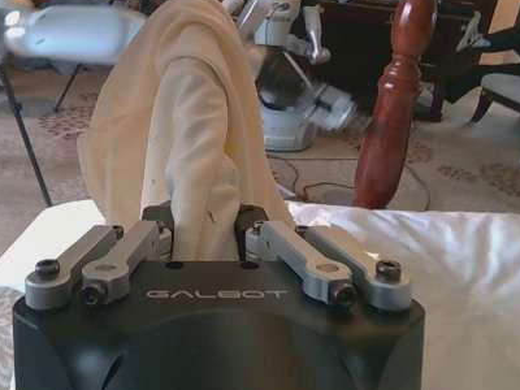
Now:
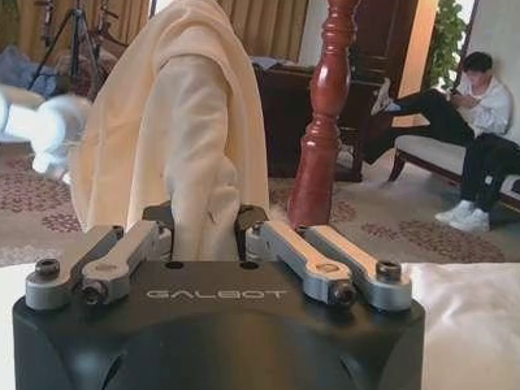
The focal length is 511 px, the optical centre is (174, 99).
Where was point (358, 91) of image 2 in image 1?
[443, 26]
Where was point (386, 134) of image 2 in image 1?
[472, 72]
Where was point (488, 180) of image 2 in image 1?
out of view
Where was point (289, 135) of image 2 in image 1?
[364, 72]
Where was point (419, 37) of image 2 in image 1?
out of view
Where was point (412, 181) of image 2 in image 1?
[499, 122]
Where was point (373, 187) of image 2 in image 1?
[454, 128]
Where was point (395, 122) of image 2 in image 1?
[483, 59]
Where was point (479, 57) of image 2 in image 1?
out of view
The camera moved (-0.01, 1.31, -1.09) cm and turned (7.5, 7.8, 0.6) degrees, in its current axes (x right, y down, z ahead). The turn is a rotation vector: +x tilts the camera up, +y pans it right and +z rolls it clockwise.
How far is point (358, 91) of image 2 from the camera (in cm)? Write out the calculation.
Match in image 1: (443, 26)
Lens distortion: small
With the camera's turn undone = (443, 26) rotated by (-7.5, -7.8, -0.6) degrees = (357, 93)
Shift in y = 93 - 91 = 2 px, too small to triangulate
Estimated depth: about 386.9 cm
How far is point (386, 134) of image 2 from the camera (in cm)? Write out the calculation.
Match in image 1: (472, 72)
Lens distortion: small
With the camera's turn undone = (472, 72) rotated by (-7.5, -7.8, -0.6) degrees = (385, 136)
Shift in y = 136 - 134 = 2 px, too small to triangulate
Estimated depth: about 421.5 cm
